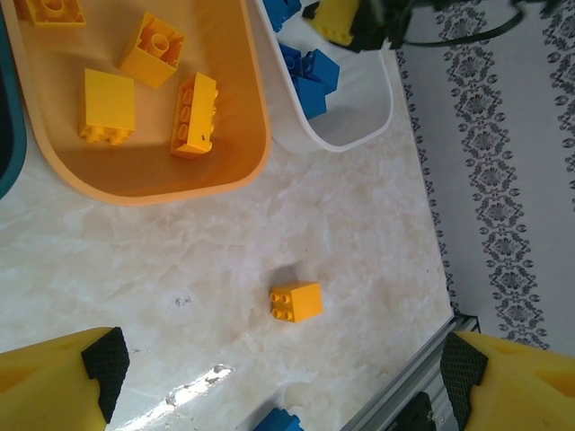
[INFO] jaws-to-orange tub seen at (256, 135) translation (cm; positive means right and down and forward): -2.3, -0.6, 22.1
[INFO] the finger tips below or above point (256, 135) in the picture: below
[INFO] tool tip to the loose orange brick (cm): 24.7
